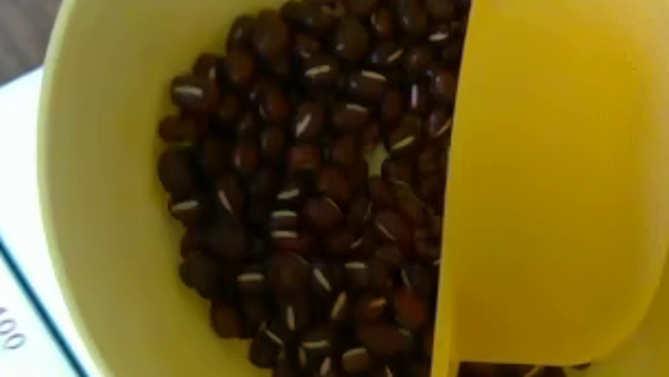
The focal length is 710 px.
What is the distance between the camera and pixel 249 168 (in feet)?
0.470

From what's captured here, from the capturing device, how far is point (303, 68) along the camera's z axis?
14.8cm

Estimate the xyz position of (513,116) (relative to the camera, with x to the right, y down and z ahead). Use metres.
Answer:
(0.025, -0.010, 0.098)

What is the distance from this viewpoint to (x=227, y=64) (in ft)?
0.490

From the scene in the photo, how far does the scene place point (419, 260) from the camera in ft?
0.460

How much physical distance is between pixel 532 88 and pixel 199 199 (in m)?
0.073

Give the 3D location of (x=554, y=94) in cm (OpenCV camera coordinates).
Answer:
(3.1, -1.3, 9.8)

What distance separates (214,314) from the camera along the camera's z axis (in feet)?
0.462

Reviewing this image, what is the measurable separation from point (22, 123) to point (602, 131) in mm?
124

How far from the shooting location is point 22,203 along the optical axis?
0.533 feet

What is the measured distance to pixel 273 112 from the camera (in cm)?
14.8

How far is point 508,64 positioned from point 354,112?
0.053 metres

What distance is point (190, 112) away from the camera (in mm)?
148

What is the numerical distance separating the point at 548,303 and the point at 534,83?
32mm

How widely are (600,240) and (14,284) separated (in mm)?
123

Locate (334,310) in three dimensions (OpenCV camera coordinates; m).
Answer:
(0.000, 0.024, 0.139)

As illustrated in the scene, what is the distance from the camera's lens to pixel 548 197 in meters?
0.098
